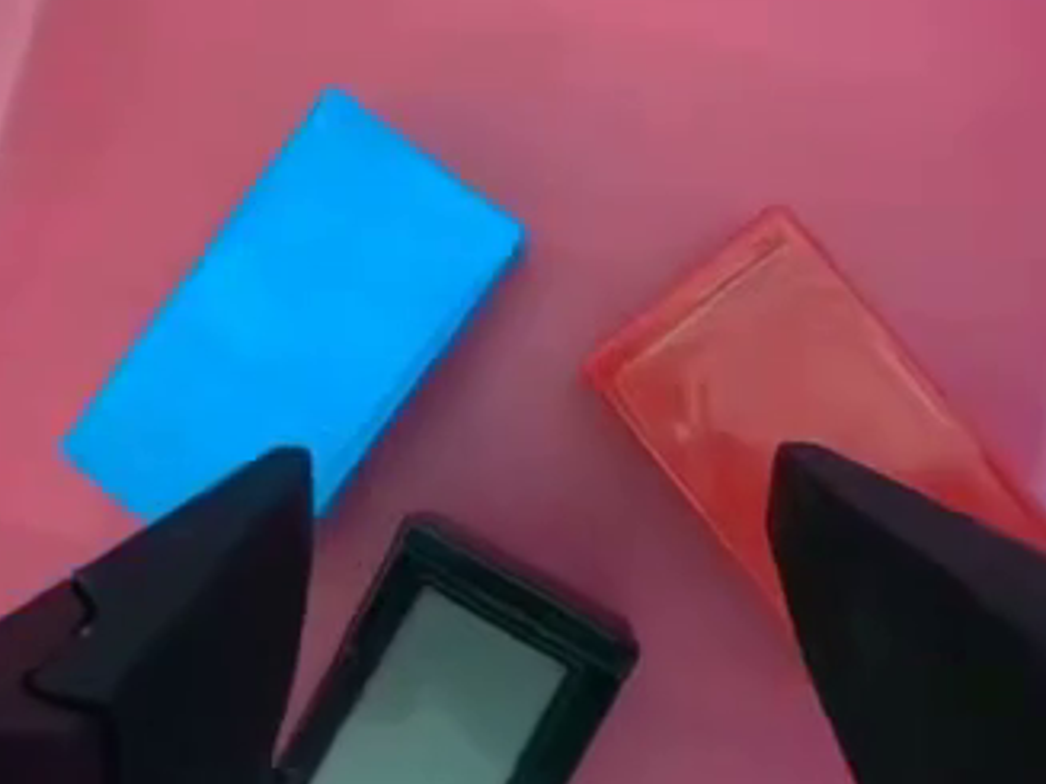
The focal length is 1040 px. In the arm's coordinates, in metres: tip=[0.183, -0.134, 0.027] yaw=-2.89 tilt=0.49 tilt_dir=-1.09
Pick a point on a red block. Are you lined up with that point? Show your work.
Red block: pixel (814, 398)
Going straight down, the gripper lands at: (561, 476)
Gap right in the picture ≈ 0.034 m
Gap up in the picture ≈ 0.011 m
Picture right, in the arm's axes = (cos(yaw), sin(yaw)) = (cos(-2.89), sin(-2.89)) = (-0.969, -0.249)
Picture up, in the arm's axes = (-sin(yaw), cos(yaw)) = (0.249, -0.969)
Move = gap right * picture right + gap up * picture up = 0.034 * (-0.969, -0.249) + 0.011 * (0.249, -0.969) = (-0.030, -0.019) m
Goal = tip + move = (0.183, -0.134) + (-0.030, -0.019) = (0.153, -0.153) m
Length of the move = sqrt((-0.030)^2 + (-0.019)^2) = 0.036 m
Lined up (within 0.02 m)? 0.036 >= 0.02, so no
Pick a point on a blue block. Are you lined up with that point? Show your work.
Blue block: pixel (295, 302)
Going straight down, the gripper lands at: (561, 476)
Gap right in the picture ≈ -0.034 m
Gap up in the picture ≈ 0.023 m
Picture right, in the arm's axes = (cos(yaw), sin(yaw)) = (cos(-2.89), sin(-2.89)) = (-0.969, -0.249)
Picture up, in the arm's axes = (-sin(yaw), cos(yaw)) = (0.249, -0.969)
Move = gap right * picture right + gap up * picture up = -0.034 * (-0.969, -0.249) + 0.023 * (0.249, -0.969) = (0.039, -0.014) m
Goal = tip + move = (0.183, -0.134) + (0.039, -0.014) = (0.222, -0.148) m
Length of the move = sqrt(0.039^2 + (-0.014)^2) = 0.041 m
Lined up (within 0.02 m)? 0.041 >= 0.02, so no
